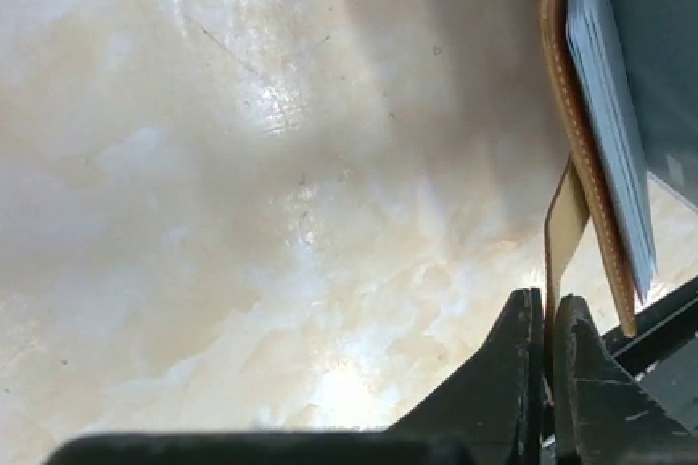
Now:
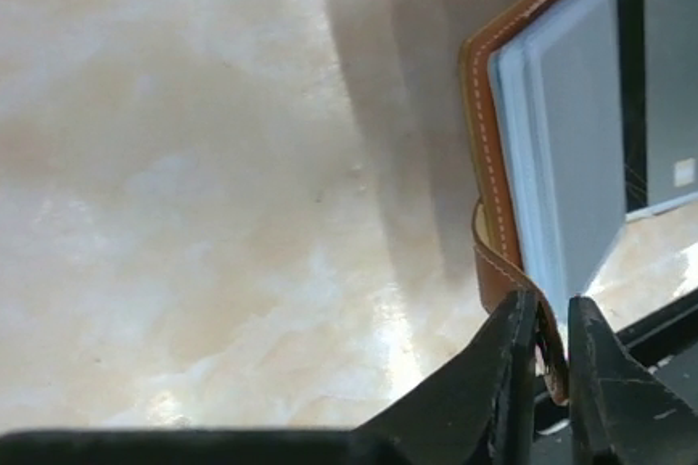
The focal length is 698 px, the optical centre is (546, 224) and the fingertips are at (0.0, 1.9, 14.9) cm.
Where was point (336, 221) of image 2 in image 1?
[321, 206]
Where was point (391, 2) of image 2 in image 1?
out of view
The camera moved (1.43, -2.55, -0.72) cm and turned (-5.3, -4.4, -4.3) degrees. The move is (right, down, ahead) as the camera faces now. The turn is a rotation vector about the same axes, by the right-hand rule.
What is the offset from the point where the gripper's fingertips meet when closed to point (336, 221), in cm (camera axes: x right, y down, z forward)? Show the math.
Same point in image 1: (321, 206)
Lens distortion: small
Without the rotation = (321, 206) rotated by (5.3, 4.4, 4.3) degrees = (382, 127)
Shift in y = 127 − 221 = -94 px
Pixels from centre = 127 − 224 = -97 px
Depth = (focal length × move down − pixels from centre × move ahead) ÷ shift = (698 × (-2.55) − (-97) × (-0.72)) ÷ (-94) = (-1779.9 − 69.84) ÷ (-94) = -1849.74 ÷ (-94) = 19.7 cm
Right of the camera = (x − centre x) × depth ÷ focal length = (336 − 546) × 19.7 ÷ 698 = -5.9 cm
Down from the camera = (y − centre y) × depth ÷ focal length = (221 − 224) × 19.7 ÷ 698 = -0.1 cm
Offset = (right, down, depth) − fingertips = (-5.9, -0.1, 19.7) − (0.0, 1.9, 14.9) = (-5.9, -2.0, 4.8) cm
Between the fingers? no
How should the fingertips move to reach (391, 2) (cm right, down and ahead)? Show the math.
Same point in image 1: out of view, so can't triangulate
Depth by eye ≈ 18.0 cm
Right of the camera = (x − centre x) × depth ÷ focal length = (391 − 546) × 18.0 ÷ 698 = -4.0 cm
Down from the camera = (y − centre y) × depth ÷ focal length = (2 − 224) × 18.0 ÷ 698 = -5.7 cm
Offset = (right, down, depth) − fingertips = (-4.0, -5.7, 18.0) − (0.0, 1.9, 14.9) = (-4.0, -7.6, 3.1) cm
Between the fingers? no
